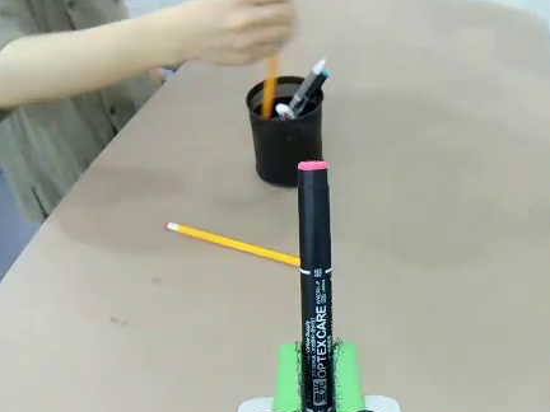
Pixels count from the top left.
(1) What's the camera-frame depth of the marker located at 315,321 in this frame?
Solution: It's about 5 in away.
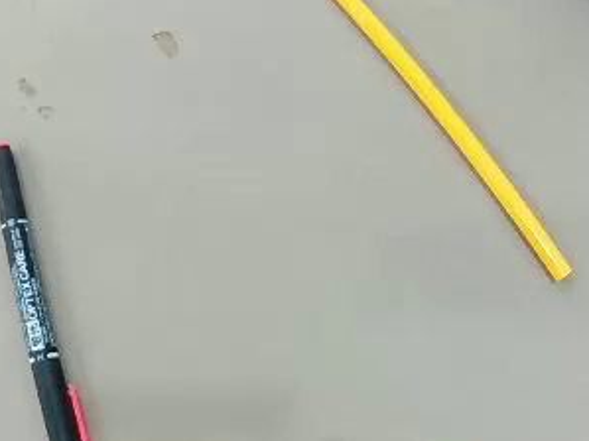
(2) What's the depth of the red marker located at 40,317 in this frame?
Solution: It's about 9 in away.
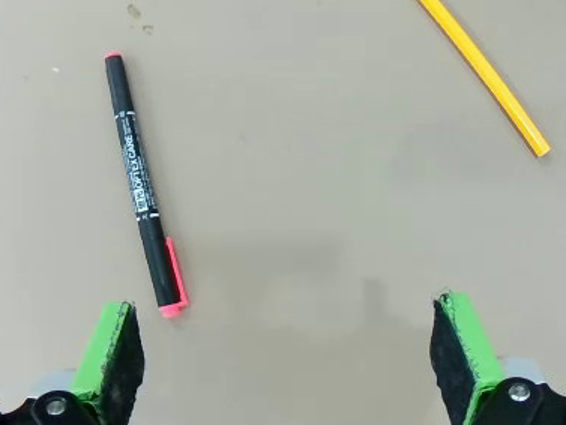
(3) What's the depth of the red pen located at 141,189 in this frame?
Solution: It's about 10 in away.
